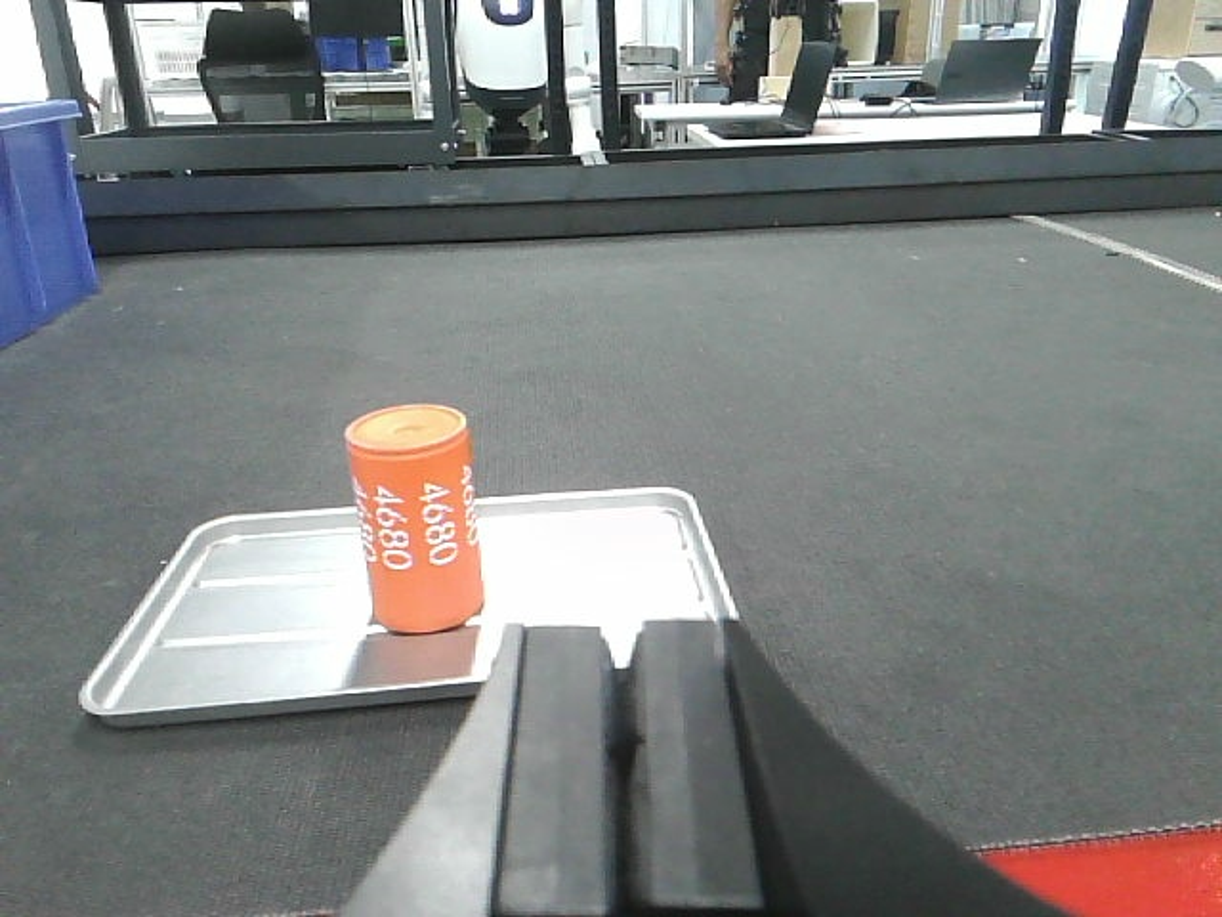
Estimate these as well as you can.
### Would a small pan to the left move the orange capacitor closer to the edge of the picture? Return JSON.
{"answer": "no"}

### If someone blew on the orange capacitor from the side facing the middle of the photo, which way would it drift in the image, right or left? Return JSON.
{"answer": "left"}

### Which direction, right or left, would a camera pan that heads toward the silver tray at 252,625? Return JSON.
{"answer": "left"}

